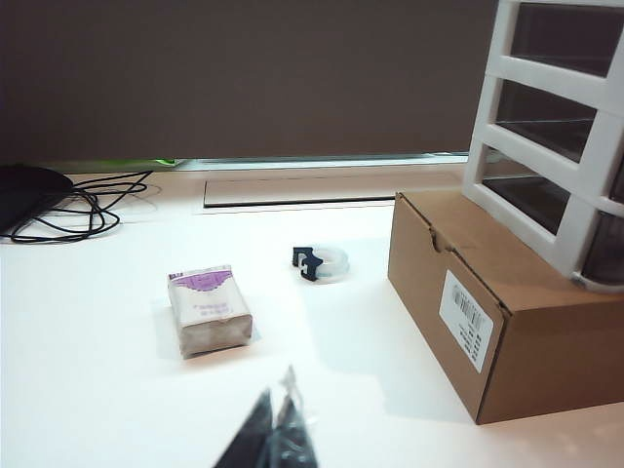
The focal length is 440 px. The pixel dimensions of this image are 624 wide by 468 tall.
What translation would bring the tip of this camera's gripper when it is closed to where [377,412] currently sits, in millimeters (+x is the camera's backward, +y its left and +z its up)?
(-197, -47, -79)

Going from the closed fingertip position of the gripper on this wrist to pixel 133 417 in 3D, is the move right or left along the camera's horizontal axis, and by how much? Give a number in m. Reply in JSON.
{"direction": "left", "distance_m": 0.110}

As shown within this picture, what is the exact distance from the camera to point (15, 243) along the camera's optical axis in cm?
47.1

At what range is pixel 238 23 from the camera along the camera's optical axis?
1.928ft

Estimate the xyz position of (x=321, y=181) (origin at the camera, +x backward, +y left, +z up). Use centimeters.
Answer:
(-65.6, -0.1, 7.9)

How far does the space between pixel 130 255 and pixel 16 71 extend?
1.108 feet

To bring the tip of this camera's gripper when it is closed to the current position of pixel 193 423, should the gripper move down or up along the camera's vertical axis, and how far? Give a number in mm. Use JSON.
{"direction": "down", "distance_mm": 81}

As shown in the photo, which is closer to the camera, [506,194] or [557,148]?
[557,148]

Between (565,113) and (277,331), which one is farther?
(277,331)

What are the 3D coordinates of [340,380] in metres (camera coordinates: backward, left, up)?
(-0.316, -0.015, -0.104)

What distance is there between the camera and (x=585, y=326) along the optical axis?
263mm

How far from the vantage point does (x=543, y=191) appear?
0.32 m

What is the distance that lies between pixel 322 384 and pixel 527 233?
0.18m

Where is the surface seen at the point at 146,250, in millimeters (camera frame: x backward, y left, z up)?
(-466, 182, -16)

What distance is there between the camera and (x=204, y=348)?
1.089 feet

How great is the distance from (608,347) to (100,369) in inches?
13.46

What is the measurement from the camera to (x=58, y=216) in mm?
523

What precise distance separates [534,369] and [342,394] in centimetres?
12.3

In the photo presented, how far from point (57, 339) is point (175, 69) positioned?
15.80 inches

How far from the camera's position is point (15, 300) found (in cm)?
38.6

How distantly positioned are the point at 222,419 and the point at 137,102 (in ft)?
1.60

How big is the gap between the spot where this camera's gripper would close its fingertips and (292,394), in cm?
22.1

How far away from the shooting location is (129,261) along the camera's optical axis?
446mm

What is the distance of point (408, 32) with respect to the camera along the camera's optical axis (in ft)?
2.03

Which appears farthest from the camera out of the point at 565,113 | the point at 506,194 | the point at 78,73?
the point at 78,73

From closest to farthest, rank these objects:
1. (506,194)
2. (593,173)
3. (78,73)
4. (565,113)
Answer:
(593,173) < (565,113) < (506,194) < (78,73)

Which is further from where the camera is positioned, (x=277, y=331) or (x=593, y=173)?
(x=277, y=331)
